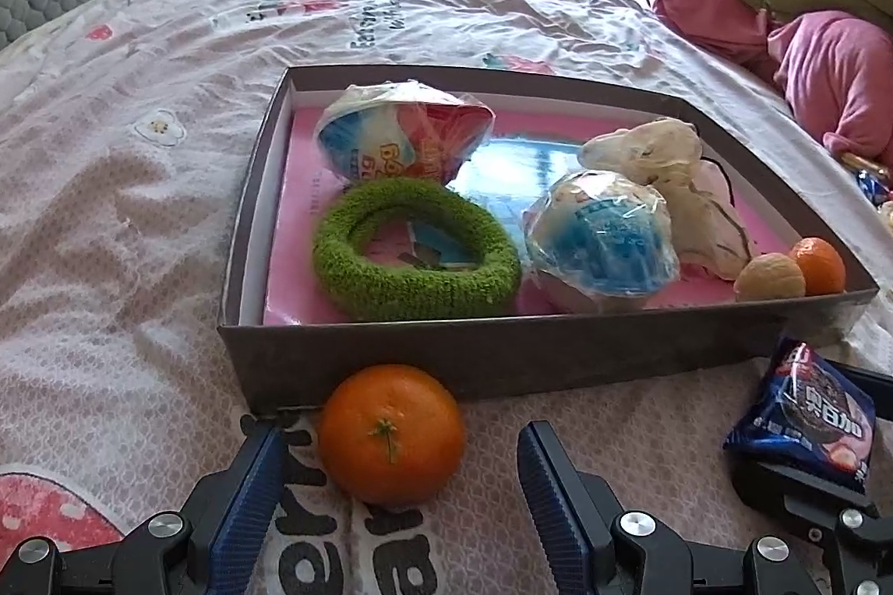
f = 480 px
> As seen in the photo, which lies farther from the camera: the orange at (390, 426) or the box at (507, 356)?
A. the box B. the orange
A.
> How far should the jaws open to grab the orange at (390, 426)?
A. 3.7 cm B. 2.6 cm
A.
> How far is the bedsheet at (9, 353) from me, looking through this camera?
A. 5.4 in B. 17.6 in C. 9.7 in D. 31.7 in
A.
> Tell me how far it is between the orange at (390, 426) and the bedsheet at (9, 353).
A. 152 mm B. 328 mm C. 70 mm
A.
